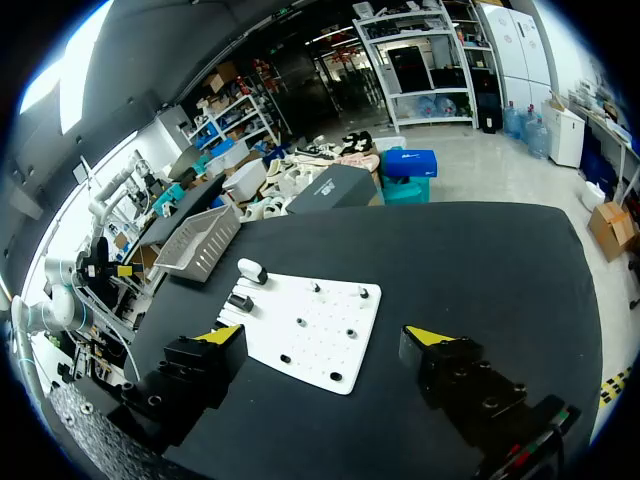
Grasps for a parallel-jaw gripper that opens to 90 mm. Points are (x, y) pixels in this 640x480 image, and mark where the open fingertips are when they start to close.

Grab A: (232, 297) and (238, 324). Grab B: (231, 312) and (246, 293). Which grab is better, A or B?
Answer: B

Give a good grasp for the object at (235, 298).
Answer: [[237, 319], [252, 292]]

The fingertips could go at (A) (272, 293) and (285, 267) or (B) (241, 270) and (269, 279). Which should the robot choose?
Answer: B

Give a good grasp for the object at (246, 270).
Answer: [[249, 283], [261, 263]]

